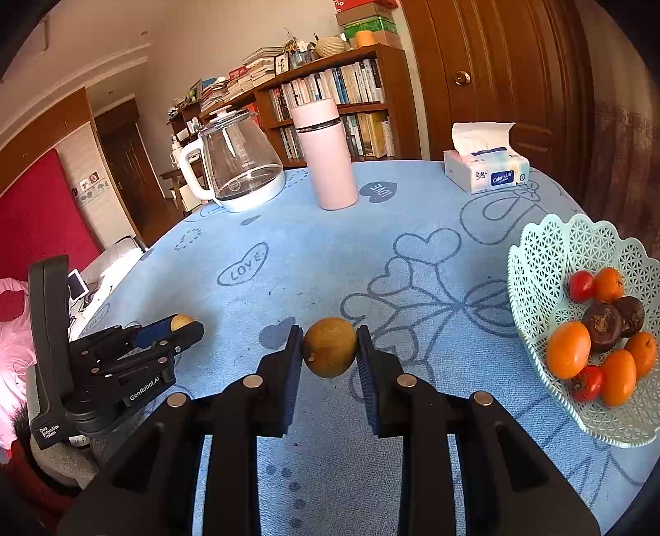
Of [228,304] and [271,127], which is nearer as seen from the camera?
[228,304]

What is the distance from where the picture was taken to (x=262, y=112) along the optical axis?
1286 millimetres

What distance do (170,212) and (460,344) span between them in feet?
13.612

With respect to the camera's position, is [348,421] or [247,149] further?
[247,149]

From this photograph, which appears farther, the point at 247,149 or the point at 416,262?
the point at 247,149

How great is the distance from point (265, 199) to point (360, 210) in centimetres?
21.0

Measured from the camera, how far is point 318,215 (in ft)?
1.225

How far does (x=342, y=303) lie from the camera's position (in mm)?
231

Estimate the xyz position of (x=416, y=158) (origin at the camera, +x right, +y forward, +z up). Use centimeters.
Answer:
(42.7, 108.3, 53.7)

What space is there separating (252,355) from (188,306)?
0.432 ft

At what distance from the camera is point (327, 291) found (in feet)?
0.813

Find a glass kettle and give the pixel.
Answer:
(241, 173)

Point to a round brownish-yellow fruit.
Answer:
(330, 347)

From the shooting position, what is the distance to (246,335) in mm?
228

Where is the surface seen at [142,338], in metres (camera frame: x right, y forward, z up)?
(-0.166, 0.178, -0.062)

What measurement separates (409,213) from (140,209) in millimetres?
4906

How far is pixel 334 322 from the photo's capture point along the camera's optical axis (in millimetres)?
116

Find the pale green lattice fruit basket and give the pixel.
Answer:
(548,264)

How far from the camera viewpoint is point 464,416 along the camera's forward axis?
6.4 centimetres

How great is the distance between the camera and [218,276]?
1.030ft
